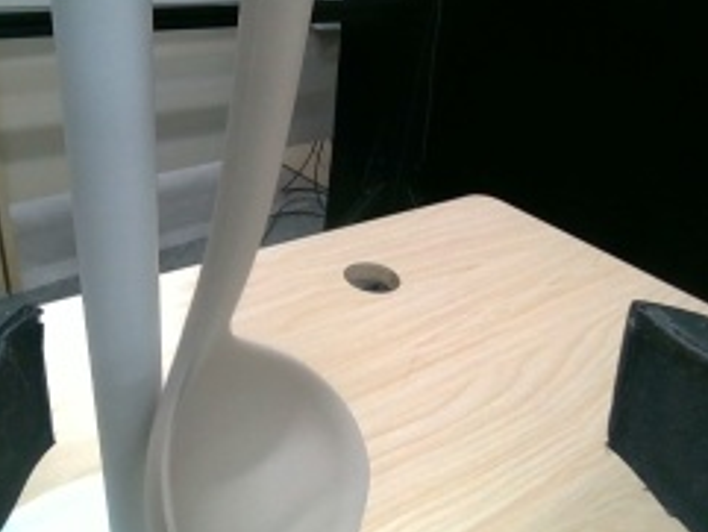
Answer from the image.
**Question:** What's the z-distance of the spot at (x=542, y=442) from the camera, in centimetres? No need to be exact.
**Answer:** ~42 cm

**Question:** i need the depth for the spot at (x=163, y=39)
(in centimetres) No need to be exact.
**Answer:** ~147 cm

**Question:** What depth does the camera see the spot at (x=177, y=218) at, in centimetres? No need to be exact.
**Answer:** ~186 cm

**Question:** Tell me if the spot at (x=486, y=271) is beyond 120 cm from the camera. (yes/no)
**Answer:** no

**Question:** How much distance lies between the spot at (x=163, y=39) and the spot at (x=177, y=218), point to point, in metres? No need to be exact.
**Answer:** ~0.56 m

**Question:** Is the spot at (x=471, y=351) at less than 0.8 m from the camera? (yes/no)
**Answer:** yes

